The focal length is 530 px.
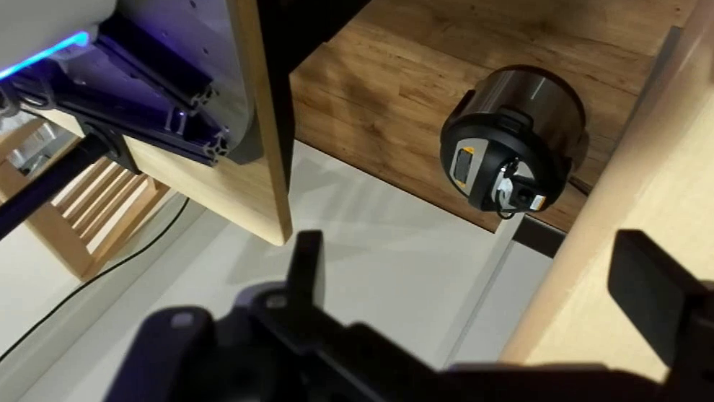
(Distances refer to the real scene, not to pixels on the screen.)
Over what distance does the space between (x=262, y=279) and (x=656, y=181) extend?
1.453 m

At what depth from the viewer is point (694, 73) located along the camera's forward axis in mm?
263

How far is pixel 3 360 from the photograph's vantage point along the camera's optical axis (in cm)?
141.6

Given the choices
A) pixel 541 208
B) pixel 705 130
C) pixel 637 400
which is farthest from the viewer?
pixel 541 208

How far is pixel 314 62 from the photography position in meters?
1.572

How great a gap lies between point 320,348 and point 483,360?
150.2 cm

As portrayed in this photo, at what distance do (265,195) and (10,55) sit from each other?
259 mm

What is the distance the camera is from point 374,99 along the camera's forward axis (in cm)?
155.9

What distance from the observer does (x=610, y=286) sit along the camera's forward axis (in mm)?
160

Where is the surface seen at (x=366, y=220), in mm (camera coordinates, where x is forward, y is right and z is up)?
(1762, 31, -65)

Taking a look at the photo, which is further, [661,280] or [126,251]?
[126,251]

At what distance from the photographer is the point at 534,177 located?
115.0 centimetres

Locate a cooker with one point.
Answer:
(512, 141)

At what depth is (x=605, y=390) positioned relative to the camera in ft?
0.297

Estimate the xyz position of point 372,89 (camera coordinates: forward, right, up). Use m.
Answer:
(1.531, 0.045, 0.324)

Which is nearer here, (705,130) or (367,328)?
(367,328)

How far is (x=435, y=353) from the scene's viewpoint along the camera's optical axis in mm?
1507

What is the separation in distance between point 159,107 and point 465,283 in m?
1.306
